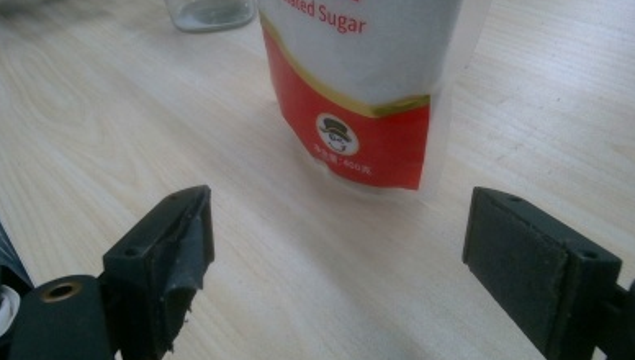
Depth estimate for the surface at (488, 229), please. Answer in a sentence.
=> It's about 93 mm away.
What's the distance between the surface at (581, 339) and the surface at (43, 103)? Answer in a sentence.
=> They're about 319 mm apart.
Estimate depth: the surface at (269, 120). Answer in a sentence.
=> Its depth is about 225 mm.
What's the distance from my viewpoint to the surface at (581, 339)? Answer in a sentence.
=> I'd estimate 71 mm.
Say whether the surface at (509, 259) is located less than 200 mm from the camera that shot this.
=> Yes
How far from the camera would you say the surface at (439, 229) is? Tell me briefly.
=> Looks like 171 mm.
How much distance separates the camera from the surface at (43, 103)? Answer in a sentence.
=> I'd estimate 249 mm.
